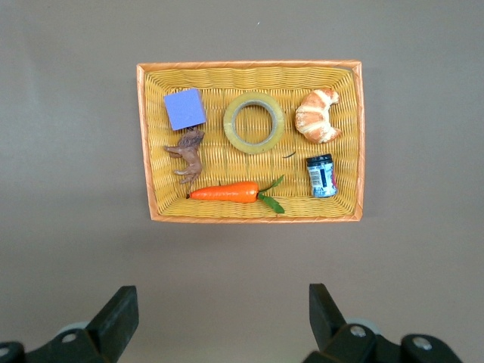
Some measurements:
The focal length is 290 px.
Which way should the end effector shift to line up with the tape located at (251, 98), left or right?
right

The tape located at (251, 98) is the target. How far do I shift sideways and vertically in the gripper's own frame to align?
29 millimeters to the right, then 169 millimeters up

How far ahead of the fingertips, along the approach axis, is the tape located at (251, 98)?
391 millimeters

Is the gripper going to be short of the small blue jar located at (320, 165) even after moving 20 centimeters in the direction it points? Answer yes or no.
yes

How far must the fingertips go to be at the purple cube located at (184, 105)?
399 millimeters

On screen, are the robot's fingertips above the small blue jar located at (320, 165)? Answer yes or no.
no

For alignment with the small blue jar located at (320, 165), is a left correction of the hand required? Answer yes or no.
no

